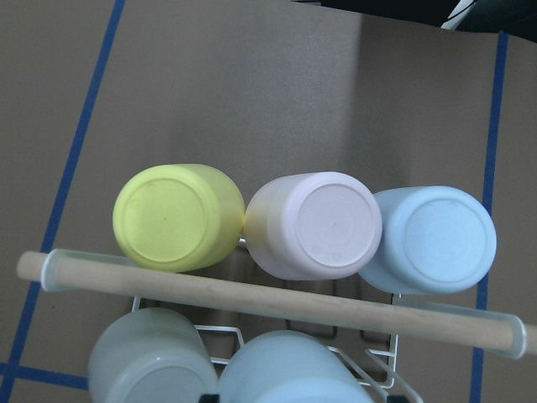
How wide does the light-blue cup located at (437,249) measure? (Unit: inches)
about 2.3 inches
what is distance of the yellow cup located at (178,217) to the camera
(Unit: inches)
about 8.0 inches
